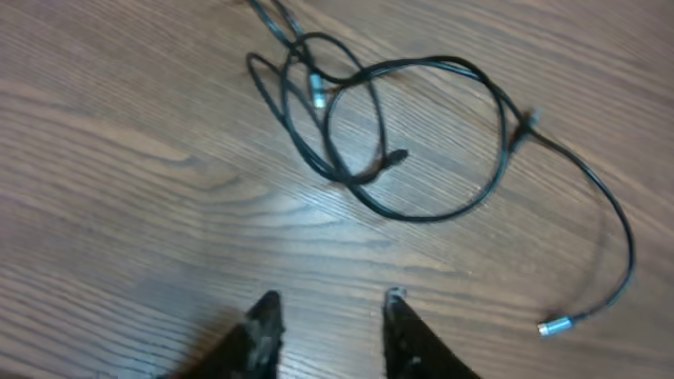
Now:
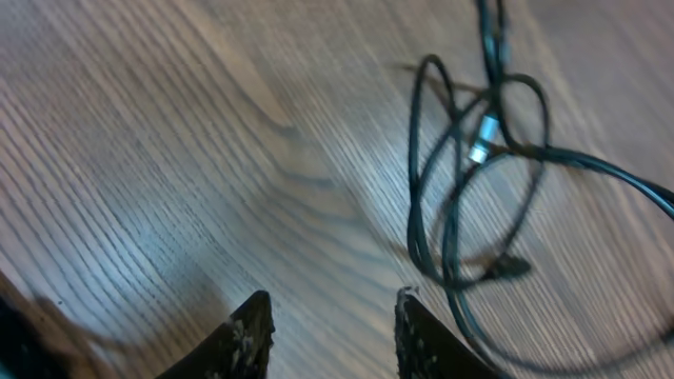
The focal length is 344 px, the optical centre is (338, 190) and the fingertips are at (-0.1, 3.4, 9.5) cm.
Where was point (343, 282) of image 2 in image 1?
[289, 237]
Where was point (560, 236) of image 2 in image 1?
[410, 124]
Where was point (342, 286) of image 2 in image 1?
[290, 240]
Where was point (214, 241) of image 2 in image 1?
[183, 264]
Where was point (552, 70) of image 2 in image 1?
[334, 24]
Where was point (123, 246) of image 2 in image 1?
[120, 307]
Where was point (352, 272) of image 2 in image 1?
[290, 227]
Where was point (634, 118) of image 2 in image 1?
[403, 26]
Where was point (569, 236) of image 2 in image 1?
[415, 121]
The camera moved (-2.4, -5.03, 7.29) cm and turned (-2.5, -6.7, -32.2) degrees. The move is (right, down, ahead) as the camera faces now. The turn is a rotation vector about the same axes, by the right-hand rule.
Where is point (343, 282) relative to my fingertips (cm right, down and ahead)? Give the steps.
In image 1: (289, 237)
Lens distortion: small
Corrected for the turn = (289, 237) rotated by (2.5, 6.7, 32.2) degrees = (315, 200)
Disparity in y = 200 - 282 = -82 px
Pixels from centre = 200 - 190 = 10 px
Depth = (focal length * move down - pixels from centre * move ahead) / disparity = (344 * (-5.03) - 10 * 7.29) / (-82) = (-1730.32 - 72.9) / (-82) = -1803.22 / (-82) = 22.0 cm
Right of the camera = (x - centre x) * depth / focal length = (343 - 338) * 22.0 / 344 = 0.3 cm
Down from the camera = (y - centre y) * depth / focal length = (282 - 190) * 22.0 / 344 = 5.9 cm
From the fingertips = (right, down, depth) - fingertips = (0.3, 5.9, 22.0) - (-0.1, 3.4, 9.5) = (0.4, 2.5, 12.5) cm
Between the fingers? no
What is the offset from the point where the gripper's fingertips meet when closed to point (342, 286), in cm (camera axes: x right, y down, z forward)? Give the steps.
In image 1: (290, 240)
Lens distortion: small
Corrected for the turn = (290, 240) rotated by (2.5, 6.7, 32.2) degrees = (314, 203)
Disparity in y = 203 - 286 = -83 px
Pixels from centre = 203 - 190 = 13 px
Depth = (focal length * move down - pixels from centre * move ahead) / disparity = (344 * (-5.03) - 13 * 7.29) / (-83) = (-1730.32 - 94.77) / (-83) = -1825.09 / (-83) = 22.0 cm
Right of the camera = (x - centre x) * depth / focal length = (342 - 338) * 22.0 / 344 = 0.3 cm
Down from the camera = (y - centre y) * depth / focal length = (286 - 190) * 22.0 / 344 = 6.1 cm
From the fingertips = (right, down, depth) - fingertips = (0.3, 6.1, 22.0) - (-0.1, 3.4, 9.5) = (0.4, 2.7, 12.5) cm
Between the fingers? no
